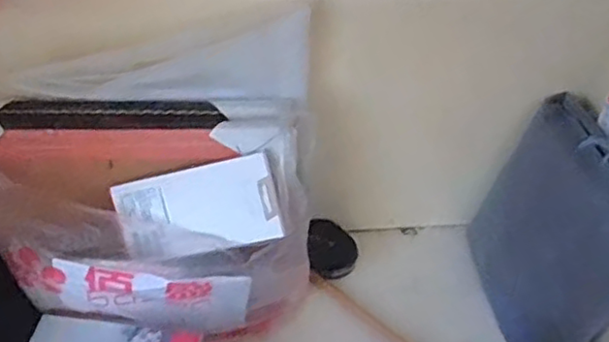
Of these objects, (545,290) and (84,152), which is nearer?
(84,152)

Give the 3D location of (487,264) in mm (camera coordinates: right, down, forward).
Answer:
(233, 120, 831)

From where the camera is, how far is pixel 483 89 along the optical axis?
32.39 inches

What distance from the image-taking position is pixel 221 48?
60.9cm

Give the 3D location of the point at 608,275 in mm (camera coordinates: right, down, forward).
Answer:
(317, 109, 686)

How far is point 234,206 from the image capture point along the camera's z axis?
0.668 m

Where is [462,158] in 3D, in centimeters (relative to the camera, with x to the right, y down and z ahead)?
(21.5, -1.7, 88.2)

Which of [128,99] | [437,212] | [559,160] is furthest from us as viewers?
[437,212]

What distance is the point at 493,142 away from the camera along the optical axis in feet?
2.806

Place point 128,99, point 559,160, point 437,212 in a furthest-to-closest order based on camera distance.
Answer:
point 437,212 > point 559,160 > point 128,99

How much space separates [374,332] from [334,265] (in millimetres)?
103

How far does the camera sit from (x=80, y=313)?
2.456 ft

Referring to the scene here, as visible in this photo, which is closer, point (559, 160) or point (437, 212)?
point (559, 160)

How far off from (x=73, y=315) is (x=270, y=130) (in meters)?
0.342

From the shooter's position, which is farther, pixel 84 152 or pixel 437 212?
pixel 437 212

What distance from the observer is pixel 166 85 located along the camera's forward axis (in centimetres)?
63.6

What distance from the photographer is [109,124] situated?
26.12 inches

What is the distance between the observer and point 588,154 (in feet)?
2.293

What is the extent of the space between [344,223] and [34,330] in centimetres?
43.3

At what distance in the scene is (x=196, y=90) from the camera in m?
0.644

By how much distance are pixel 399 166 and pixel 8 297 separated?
1.744ft

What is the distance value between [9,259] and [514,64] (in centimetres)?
63.1

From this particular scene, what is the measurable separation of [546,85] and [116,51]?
0.501 m
